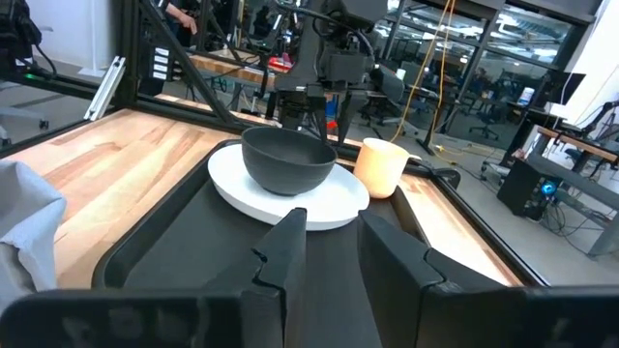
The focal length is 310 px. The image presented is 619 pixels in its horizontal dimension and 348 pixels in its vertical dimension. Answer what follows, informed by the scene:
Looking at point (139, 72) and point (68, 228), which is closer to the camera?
point (68, 228)

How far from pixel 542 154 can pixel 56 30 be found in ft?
18.914

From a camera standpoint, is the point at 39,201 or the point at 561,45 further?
the point at 561,45

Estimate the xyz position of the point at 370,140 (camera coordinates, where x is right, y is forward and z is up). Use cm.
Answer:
(11.8, 60.4, 6.2)

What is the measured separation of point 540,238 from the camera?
2.720 m

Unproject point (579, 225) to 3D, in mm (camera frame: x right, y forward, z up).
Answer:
(2760, 3169, -540)

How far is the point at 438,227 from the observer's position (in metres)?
0.538

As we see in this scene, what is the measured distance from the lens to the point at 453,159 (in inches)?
165.42

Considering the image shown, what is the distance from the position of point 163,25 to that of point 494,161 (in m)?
4.565

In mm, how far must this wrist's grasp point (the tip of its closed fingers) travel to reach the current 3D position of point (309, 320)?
220

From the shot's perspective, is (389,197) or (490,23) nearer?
(389,197)

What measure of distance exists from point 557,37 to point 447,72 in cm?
147.8

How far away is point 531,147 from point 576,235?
3.427 feet

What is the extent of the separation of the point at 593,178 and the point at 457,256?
3.775 meters

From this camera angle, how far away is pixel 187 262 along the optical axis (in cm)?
31.8

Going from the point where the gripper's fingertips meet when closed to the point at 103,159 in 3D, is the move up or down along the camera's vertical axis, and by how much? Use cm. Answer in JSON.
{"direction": "up", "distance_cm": 3.8}

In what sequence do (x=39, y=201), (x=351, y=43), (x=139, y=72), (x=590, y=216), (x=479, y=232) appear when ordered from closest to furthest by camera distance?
(x=39, y=201), (x=351, y=43), (x=479, y=232), (x=139, y=72), (x=590, y=216)

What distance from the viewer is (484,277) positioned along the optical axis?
63 mm

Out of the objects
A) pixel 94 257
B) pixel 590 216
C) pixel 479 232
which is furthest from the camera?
pixel 590 216

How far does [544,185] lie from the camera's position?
3020 millimetres

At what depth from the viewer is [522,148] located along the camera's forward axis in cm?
364.2

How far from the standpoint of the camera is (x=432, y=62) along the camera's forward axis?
4.340 metres

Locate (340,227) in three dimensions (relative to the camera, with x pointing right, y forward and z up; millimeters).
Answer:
(46, 458, -80)

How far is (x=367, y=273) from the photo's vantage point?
94 mm

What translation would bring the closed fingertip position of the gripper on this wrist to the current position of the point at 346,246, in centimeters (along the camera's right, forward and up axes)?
(3.9, 30.9, -7.9)

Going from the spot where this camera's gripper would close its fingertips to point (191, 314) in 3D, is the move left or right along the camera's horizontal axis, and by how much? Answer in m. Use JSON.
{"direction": "left", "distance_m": 0.023}

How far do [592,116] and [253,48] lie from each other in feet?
11.393
